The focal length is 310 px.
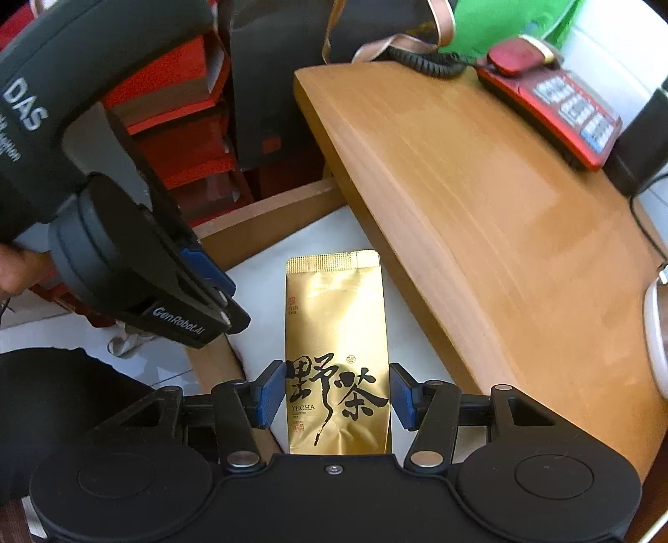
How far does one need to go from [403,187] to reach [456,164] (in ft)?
0.191

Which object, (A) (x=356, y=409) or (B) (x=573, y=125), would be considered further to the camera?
(B) (x=573, y=125)

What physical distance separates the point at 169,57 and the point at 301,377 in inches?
12.12

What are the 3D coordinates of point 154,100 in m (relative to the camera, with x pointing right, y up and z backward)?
(-0.192, 0.201, -0.239)

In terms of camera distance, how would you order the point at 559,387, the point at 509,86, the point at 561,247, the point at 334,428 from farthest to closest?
the point at 509,86, the point at 561,247, the point at 559,387, the point at 334,428

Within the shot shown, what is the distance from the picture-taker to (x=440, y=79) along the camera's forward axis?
269 mm

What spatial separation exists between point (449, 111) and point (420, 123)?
1.86 inches

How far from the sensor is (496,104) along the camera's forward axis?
0.272m

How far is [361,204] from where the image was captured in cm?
20.0

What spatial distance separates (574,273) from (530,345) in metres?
0.088

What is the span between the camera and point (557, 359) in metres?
0.165

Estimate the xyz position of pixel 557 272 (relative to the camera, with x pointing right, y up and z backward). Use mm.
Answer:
(165, 15, -192)

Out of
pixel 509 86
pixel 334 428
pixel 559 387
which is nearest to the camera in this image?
pixel 334 428

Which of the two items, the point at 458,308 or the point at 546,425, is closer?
the point at 546,425

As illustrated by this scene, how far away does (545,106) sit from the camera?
0.766 feet

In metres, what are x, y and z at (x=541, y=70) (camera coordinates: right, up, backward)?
(0.258, 0.282, -0.256)

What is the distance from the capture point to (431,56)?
0.258m

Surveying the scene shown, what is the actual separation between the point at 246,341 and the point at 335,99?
0.763ft

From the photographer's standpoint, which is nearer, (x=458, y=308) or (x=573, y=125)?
(x=458, y=308)

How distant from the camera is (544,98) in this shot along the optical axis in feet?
0.776

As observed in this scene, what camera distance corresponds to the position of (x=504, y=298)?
0.576 ft

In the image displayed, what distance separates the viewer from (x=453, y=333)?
0.559 ft

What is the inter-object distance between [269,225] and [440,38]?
265 mm
